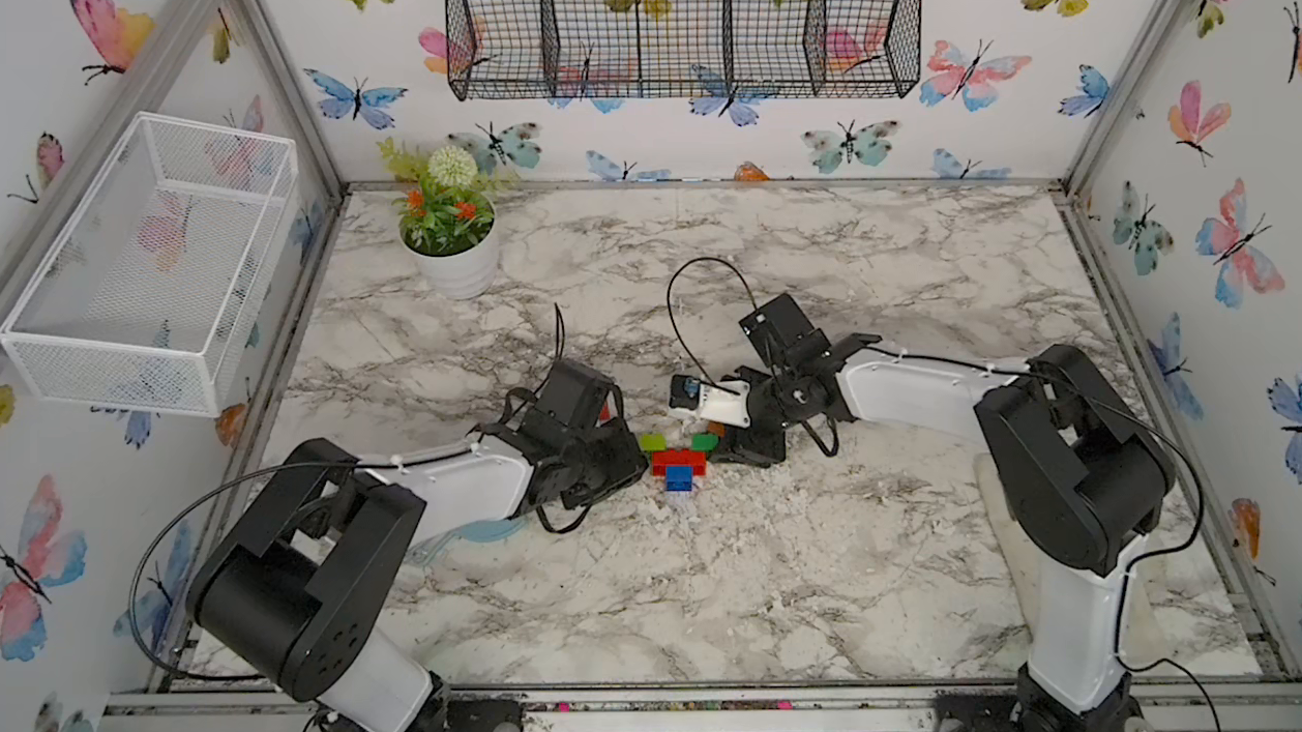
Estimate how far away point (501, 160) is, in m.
1.242
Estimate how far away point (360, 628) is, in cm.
47.5
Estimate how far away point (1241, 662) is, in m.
0.804
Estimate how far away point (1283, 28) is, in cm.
84.3
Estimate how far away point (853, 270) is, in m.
1.136
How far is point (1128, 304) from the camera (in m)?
1.147
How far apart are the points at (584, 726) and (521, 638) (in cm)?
10.7
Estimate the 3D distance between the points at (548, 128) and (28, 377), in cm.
72.6
